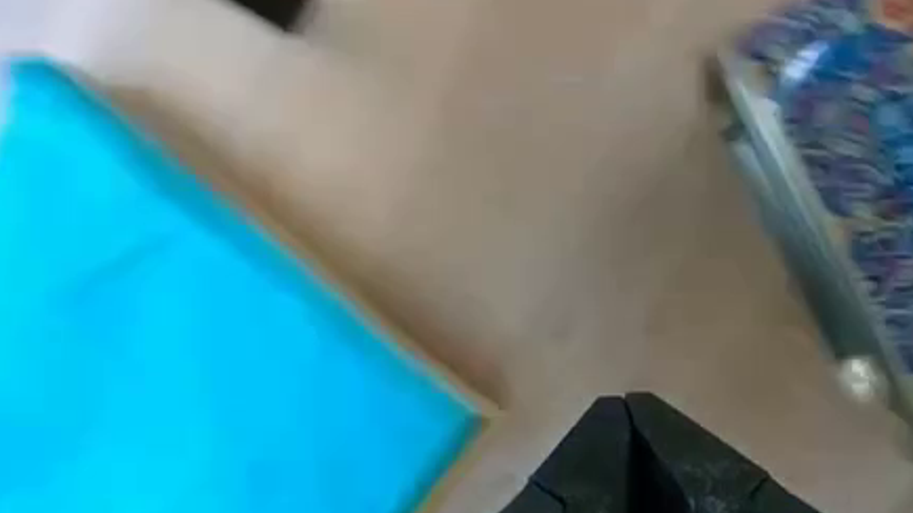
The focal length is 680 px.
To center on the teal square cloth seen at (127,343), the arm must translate left.
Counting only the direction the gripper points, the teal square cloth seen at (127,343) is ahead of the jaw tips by 0.04 m.
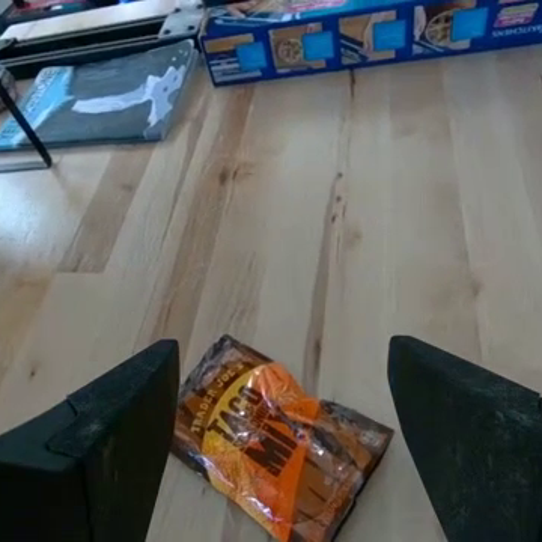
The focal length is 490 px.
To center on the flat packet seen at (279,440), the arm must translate right.
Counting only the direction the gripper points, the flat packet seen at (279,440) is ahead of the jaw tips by 0.11 m.
